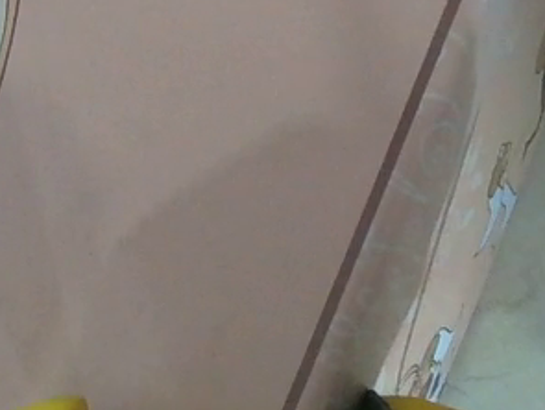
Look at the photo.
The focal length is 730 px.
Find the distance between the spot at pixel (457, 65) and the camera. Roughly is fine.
approx. 9 cm
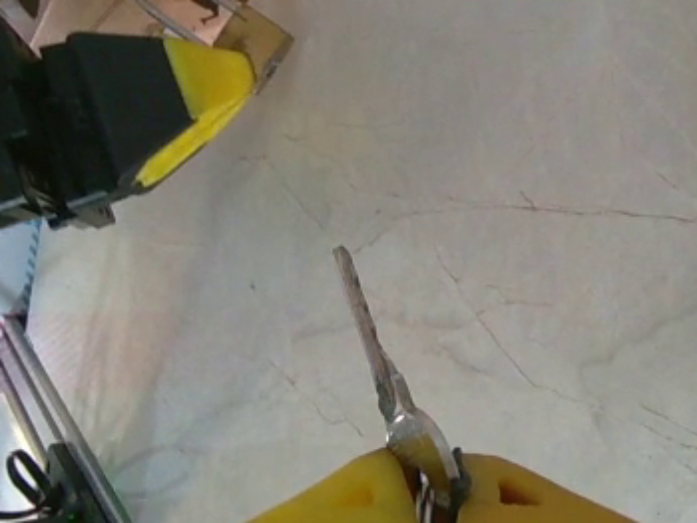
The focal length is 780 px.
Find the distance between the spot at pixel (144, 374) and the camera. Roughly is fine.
approx. 47 cm
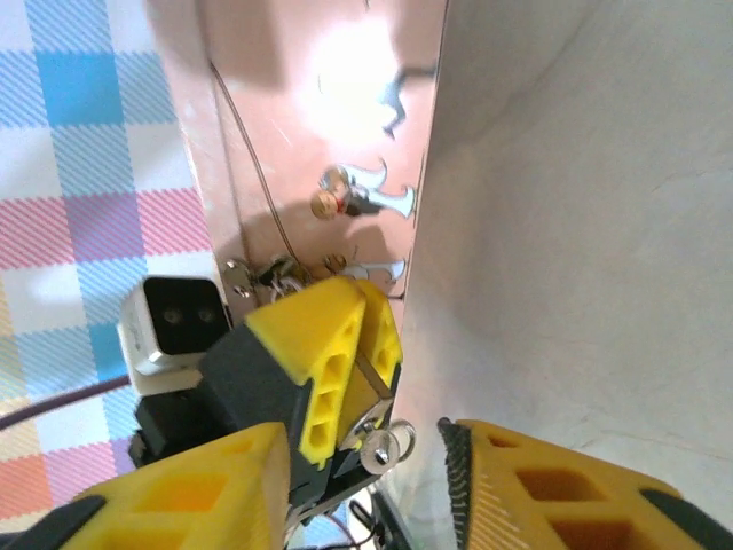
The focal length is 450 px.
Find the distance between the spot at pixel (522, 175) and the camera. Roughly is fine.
approx. 20 cm
